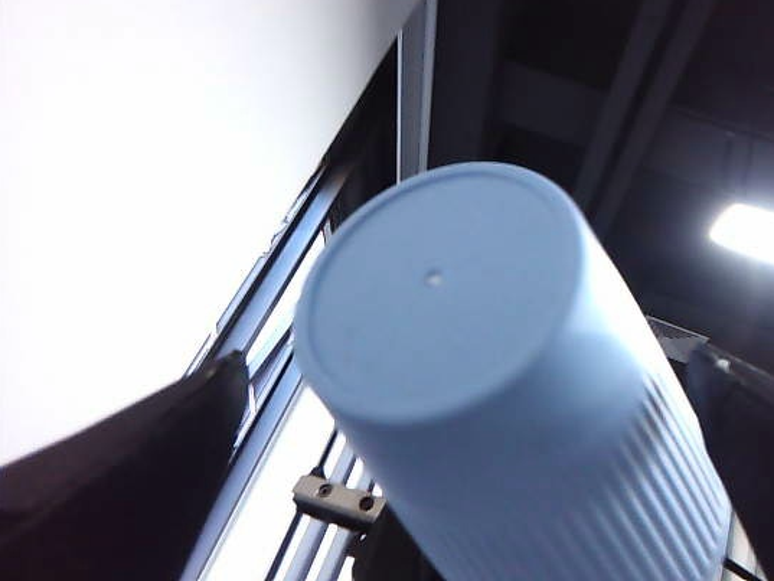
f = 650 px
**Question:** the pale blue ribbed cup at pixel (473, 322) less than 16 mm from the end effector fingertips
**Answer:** No.

